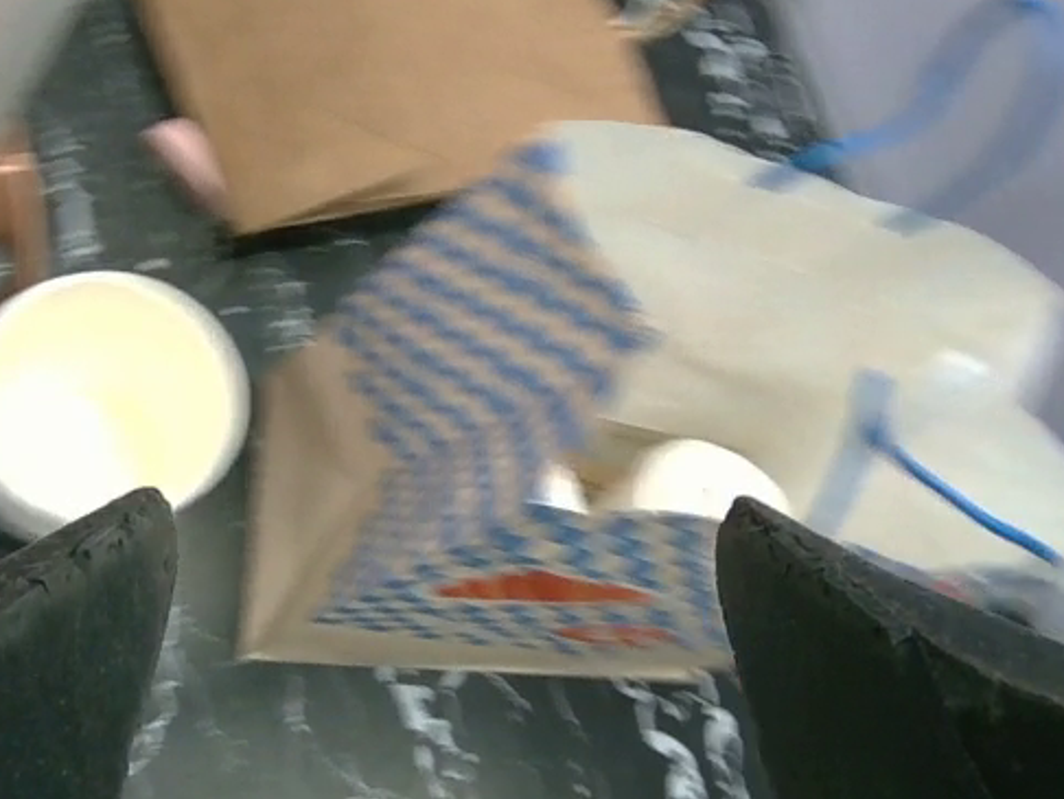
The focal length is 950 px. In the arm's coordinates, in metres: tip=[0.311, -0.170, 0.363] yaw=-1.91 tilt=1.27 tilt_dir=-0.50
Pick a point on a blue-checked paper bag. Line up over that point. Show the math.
Blue-checked paper bag: at (445, 388)
Going straight down, the gripper lands at: (103, 660)
Error right in the image ≈ 0.088 m
Error up in the image ≈ 0.093 m
Image right, in the arm's axes = (cos(yaw), sin(yaw)) = (cos(-1.91), sin(-1.91)) = (-0.333, -0.943)
Image up, in the arm's axes = (-sin(yaw), cos(yaw)) = (0.943, -0.333)
Move = error right * image right + error up * image up = 0.088 * (-0.333, -0.943) + 0.093 * (0.943, -0.333) = (0.058, -0.114) m
New position = tip + move = (0.311, -0.170) + (0.058, -0.114) = (0.369, -0.284) m
Distance to move = sqrt(0.058^2 + (-0.114)^2) = 0.128 m
Lined up before moving (within 0.02 m)? 0.128 >= 0.02, so no
